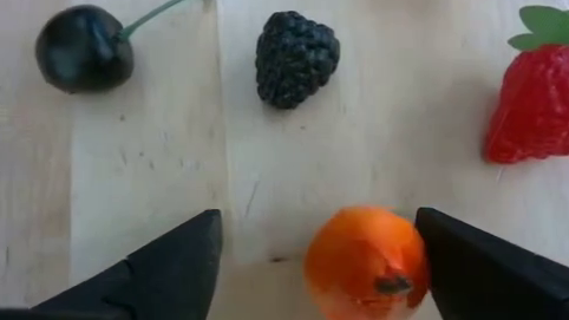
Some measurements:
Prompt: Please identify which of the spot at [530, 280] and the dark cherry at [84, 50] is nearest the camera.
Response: the spot at [530, 280]

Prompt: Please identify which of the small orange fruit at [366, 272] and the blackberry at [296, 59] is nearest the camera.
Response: the small orange fruit

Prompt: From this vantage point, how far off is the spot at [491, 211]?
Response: 4.3in

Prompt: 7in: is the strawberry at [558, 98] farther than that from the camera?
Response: nope

